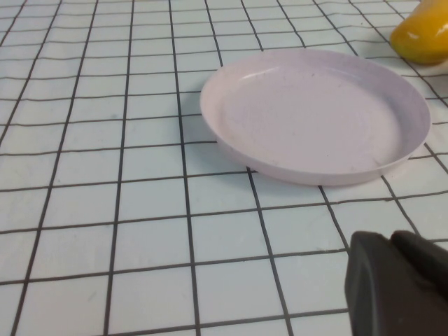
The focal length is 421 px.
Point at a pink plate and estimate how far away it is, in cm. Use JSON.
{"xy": [315, 116], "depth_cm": 35.7}
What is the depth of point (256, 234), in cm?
26.8
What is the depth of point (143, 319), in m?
0.228
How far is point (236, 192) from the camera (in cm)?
29.6
